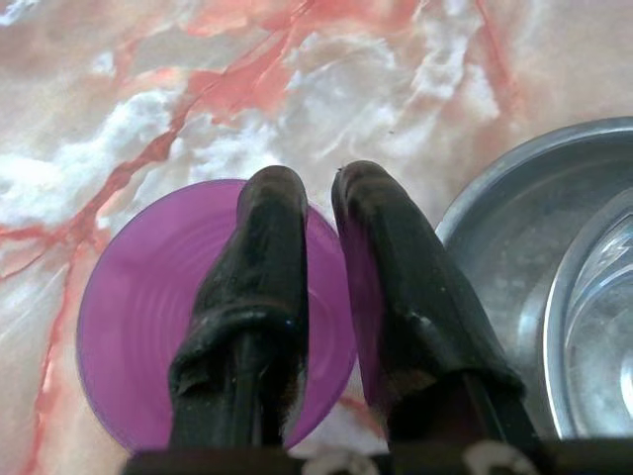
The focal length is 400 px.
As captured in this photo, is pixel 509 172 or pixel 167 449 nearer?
pixel 167 449

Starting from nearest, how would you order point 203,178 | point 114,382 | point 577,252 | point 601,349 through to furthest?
point 114,382 → point 577,252 → point 601,349 → point 203,178

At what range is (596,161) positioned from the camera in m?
0.183

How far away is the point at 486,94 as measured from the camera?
9.06 inches

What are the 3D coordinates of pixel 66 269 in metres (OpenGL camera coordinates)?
(-0.133, -0.019, -0.215)

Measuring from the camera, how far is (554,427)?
0.128 m

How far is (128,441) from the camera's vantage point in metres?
0.103

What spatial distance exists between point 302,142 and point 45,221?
0.502ft

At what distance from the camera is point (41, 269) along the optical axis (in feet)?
0.712

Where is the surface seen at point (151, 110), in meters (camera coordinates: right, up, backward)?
(-0.102, 0.077, -0.250)

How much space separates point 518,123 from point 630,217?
0.305 ft

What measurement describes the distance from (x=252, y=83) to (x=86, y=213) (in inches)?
4.88

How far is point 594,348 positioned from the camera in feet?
0.544

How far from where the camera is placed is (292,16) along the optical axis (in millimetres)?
269

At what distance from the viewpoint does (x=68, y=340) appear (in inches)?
7.85

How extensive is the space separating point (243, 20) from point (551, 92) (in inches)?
7.84

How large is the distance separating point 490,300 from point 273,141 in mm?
141

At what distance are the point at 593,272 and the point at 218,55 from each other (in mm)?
241

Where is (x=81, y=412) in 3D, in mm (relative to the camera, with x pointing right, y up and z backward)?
(-108, -82, -186)

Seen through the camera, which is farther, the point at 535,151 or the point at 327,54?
the point at 327,54

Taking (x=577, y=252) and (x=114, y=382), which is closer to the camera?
(x=114, y=382)

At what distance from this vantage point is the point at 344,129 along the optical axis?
0.753ft

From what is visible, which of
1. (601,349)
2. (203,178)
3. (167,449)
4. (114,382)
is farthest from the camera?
(203,178)
